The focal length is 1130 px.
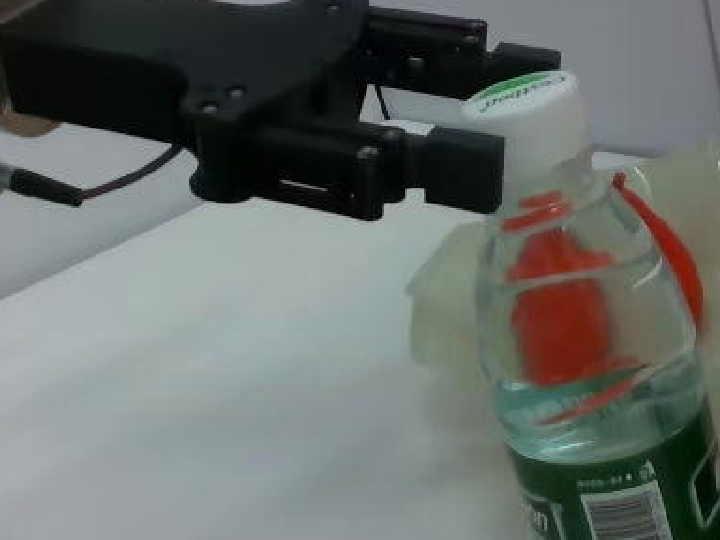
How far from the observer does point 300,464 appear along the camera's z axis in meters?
0.518

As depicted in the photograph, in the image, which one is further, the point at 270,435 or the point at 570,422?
the point at 270,435

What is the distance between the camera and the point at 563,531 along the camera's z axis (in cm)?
31.9

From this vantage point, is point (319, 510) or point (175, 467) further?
point (175, 467)

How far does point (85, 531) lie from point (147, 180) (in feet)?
1.512

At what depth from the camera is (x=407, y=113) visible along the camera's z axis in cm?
98.2

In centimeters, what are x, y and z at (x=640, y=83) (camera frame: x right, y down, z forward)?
(17.3, -11.5, 70.2)

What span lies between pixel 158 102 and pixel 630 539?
0.570 feet

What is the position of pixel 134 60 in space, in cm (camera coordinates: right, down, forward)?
(-5.8, -5.4, 29.9)

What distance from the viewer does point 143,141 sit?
3.032ft

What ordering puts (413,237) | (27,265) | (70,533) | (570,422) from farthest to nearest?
1. (27,265)
2. (413,237)
3. (70,533)
4. (570,422)

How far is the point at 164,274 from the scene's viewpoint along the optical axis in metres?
0.818

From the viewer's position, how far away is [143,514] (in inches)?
20.53

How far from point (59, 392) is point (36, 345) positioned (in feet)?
0.316

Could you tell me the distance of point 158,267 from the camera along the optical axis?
83.6cm

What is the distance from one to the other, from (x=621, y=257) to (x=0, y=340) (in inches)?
23.63

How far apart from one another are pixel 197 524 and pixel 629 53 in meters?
0.394

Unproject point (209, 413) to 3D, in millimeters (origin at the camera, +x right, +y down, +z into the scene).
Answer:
(-79, 75, 594)

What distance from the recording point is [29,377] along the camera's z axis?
71.8cm

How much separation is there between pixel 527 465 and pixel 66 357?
18.85 inches

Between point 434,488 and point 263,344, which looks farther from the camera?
point 263,344

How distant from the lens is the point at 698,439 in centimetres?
30.5

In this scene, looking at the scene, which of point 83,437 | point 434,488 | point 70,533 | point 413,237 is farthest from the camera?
point 413,237
